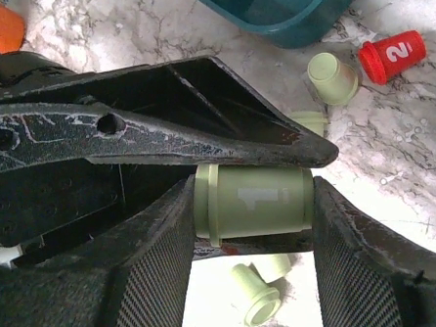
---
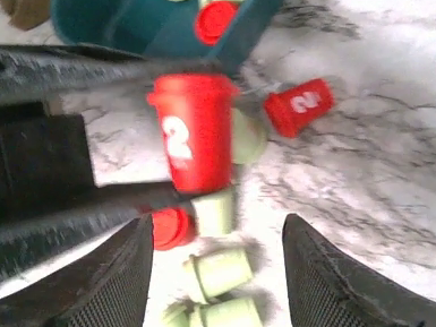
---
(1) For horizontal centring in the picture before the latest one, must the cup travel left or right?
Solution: left
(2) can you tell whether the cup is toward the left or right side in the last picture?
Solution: right
